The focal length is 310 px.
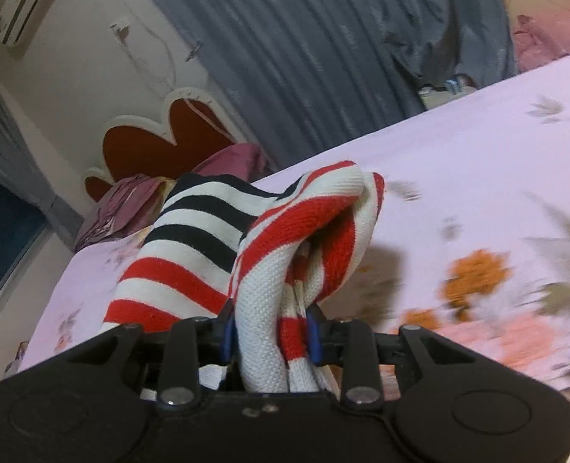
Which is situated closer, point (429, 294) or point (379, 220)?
point (429, 294)

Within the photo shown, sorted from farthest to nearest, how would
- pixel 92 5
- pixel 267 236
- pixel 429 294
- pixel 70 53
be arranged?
pixel 70 53
pixel 92 5
pixel 429 294
pixel 267 236

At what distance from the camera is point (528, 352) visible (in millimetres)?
139

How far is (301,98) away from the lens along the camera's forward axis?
135.5 cm

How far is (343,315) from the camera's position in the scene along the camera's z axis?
24.2 cm

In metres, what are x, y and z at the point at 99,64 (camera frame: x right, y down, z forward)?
(-1.063, -0.973, 1.401)

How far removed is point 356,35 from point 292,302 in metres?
1.340

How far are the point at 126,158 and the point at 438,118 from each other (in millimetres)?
1880

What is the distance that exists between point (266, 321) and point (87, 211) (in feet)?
7.848

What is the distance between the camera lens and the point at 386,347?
0.288 ft

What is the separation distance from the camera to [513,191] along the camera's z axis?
0.220 metres

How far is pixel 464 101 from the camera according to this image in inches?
13.52

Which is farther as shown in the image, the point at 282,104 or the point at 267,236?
the point at 282,104

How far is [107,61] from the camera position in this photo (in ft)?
4.550

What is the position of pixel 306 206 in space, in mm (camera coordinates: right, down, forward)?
(8, -10, 123)

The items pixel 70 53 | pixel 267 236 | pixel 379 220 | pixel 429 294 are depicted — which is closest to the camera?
pixel 267 236

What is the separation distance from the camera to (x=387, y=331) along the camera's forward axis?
21.1 cm

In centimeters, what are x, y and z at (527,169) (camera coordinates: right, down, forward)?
(22.9, -5.8, 22.6)

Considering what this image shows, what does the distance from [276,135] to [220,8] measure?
0.686 meters

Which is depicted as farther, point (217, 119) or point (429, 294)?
point (217, 119)

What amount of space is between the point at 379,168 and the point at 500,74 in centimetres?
105.3

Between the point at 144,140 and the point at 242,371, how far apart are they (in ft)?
6.094

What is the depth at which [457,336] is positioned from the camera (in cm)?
17.8
